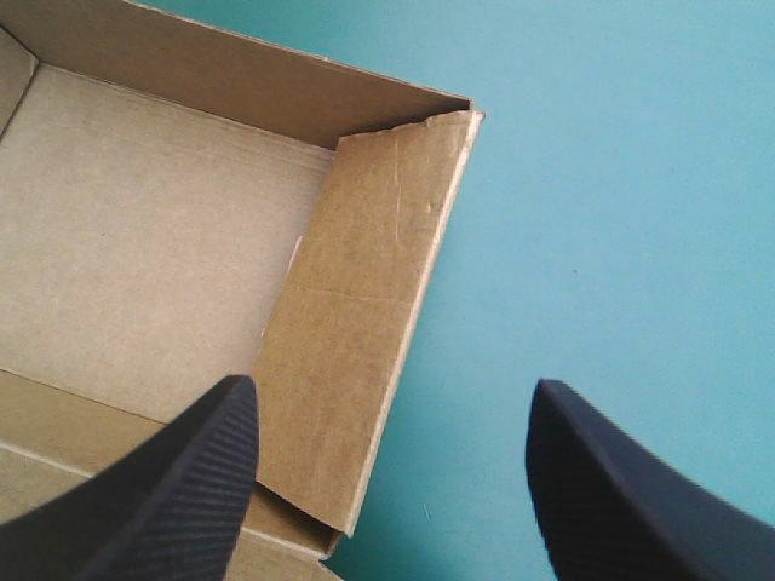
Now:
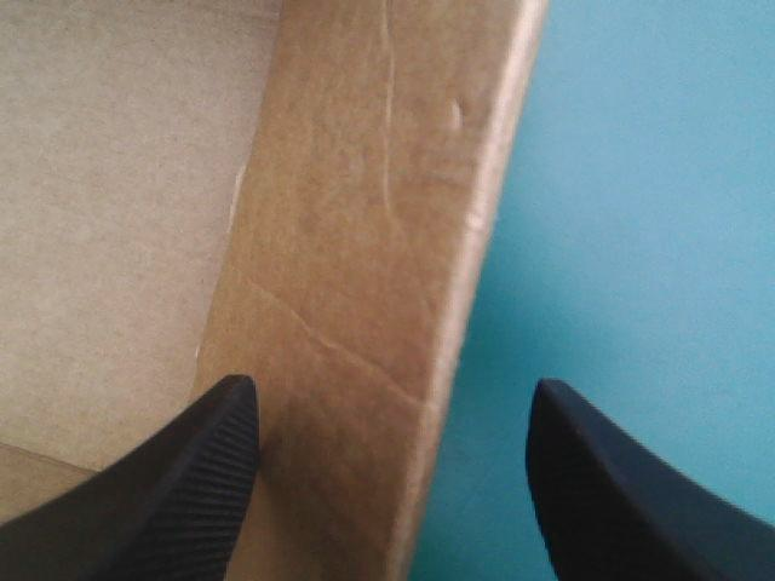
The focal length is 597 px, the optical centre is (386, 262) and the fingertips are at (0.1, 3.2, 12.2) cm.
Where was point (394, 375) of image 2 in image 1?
[400, 298]
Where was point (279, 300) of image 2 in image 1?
[330, 291]
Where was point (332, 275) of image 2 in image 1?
[366, 272]
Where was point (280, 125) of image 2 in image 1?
[330, 215]
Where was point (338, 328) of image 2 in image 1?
[370, 291]
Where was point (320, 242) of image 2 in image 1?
[358, 261]
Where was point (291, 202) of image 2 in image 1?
[338, 248]
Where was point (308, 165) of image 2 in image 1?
[350, 231]
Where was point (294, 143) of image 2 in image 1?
[341, 222]
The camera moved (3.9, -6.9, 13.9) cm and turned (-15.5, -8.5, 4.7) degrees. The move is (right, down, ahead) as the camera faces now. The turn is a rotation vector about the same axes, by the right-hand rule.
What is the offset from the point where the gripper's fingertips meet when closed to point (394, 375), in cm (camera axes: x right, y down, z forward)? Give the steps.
In image 1: (400, 298)
Lens distortion: small
Corrected for the turn = (400, 298) rotated by (15.5, 8.5, -4.7) degrees = (487, 129)
Shift in y = 129 - 375 = -246 px
Pixels from centre = 129 - 262 = -133 px
Depth = (focal length * move down - pixels from centre * move ahead) / shift = (597 * (-6.9) - (-133) * 13.9) / (-246) = (-4119.3 - (-1848.7)) / (-246) = -2270.6 / (-246) = 9.2 cm
Right of the camera = (x - centre x) * depth / focal length = (394 - 386) * 9.2 / 597 = 0.1 cm
Down from the camera = (y - centre y) * depth / focal length = (375 - 262) * 9.2 / 597 = 1.7 cm
From the fingertips = (right, down, depth) - fingertips = (0.1, 1.7, 9.2) - (0.1, 3.2, 12.2) = (0.0, -1.5, -3.0) cm
Would the fingertips close on that exact spot? no
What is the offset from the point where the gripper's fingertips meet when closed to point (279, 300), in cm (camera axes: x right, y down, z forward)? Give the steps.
In image 1: (330, 291)
Lens distortion: small
Corrected for the turn = (330, 291) rotated by (15.5, 8.5, -4.7) degrees = (415, 128)
Shift in y = 128 - 300 = -172 px
Pixels from centre = 128 - 262 = -134 px
Depth = (focal length * move down - pixels from centre * move ahead) / shift = (597 * (-6.9) - (-134) * 13.9) / (-172) = (-4119.3 - (-1862.6)) / (-172) = -2256.7 / (-172) = 13.1 cm
Right of the camera = (x - centre x) * depth / focal length = (279 - 386) * 13.1 / 597 = -2.3 cm
Down from the camera = (y - centre y) * depth / focal length = (300 - 262) * 13.1 / 597 = 0.8 cm
From the fingertips = (right, down, depth) - fingertips = (-2.3, 0.8, 13.1) - (0.1, 3.2, 12.2) = (-2.4, -2.4, 0.9) cm
Would the fingertips close on that exact spot? no
